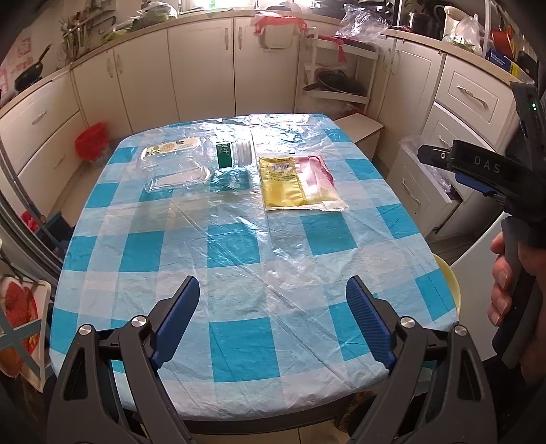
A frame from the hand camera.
From the viewpoint of this photo, the surface at (191,264) is twenty centimetres away.
Along the camera's viewing axis, the surface at (286,360) is fifteen centimetres out.
In this image, the depth of the surface at (233,159) is roughly twenty-eight centimetres.
From where the picture was taken, the surface at (279,135) is about thirty-seven centimetres away.
